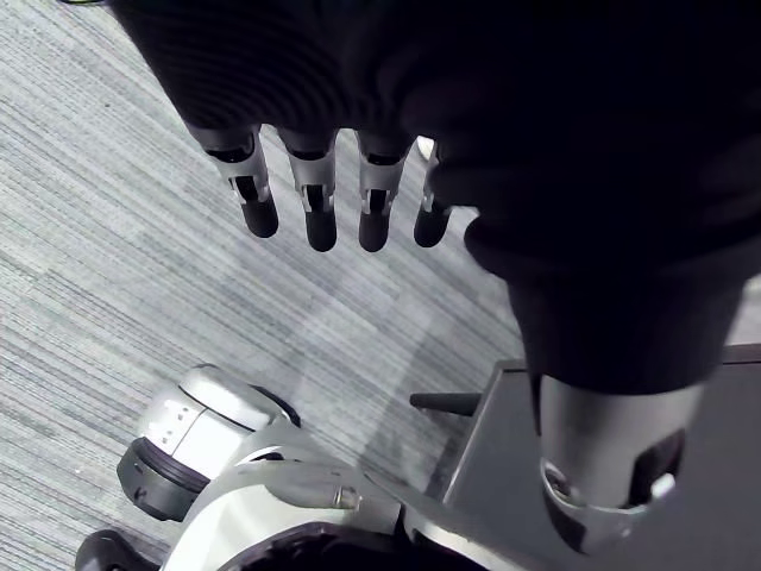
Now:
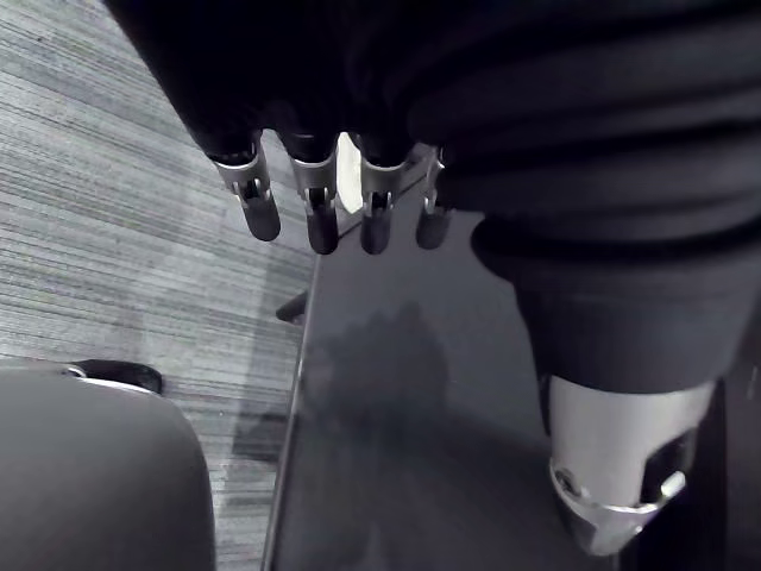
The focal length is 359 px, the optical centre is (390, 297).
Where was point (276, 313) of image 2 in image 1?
[410, 397]
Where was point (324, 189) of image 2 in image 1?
on the gripper
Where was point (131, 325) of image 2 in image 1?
[297, 369]
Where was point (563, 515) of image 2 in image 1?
on the gripper
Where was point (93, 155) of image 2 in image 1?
hidden
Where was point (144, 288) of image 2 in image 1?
[317, 341]
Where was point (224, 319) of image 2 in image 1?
[364, 387]
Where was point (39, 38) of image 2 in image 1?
hidden
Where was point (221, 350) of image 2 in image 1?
[353, 415]
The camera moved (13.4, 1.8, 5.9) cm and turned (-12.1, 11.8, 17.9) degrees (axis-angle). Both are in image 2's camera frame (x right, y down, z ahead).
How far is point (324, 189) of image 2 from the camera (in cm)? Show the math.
Match in image 1: it moves with the camera, so can't triangulate
Depth by eye ≈ 16.1 cm
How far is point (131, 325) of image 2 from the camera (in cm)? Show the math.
Match in image 1: (297, 369)
Lens distortion: small
Corrected for the turn = (297, 369) rotated by (12.1, -11.8, -17.9) degrees = (234, 333)
Shift in x = 234 - 131 = 103 px
Pixels from centre = 234 - 390 = -156 px
Depth = (focal length × move right - pixels from centre × move ahead) / shift = (359 × 13.4 - (-156) × 5.9) / 103 = (4810.6 - (-920.4)) / 103 = 5731 / 103 = 55.6 cm
